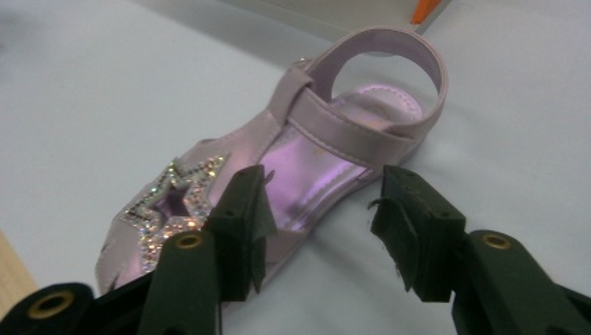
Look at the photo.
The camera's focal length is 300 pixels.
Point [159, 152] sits 19 centimetres from the camera.
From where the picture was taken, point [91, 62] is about 26 centimetres away.
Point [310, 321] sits 13 centimetres from the camera.
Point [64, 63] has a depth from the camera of 26 centimetres.
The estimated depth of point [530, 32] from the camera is 21 centimetres.
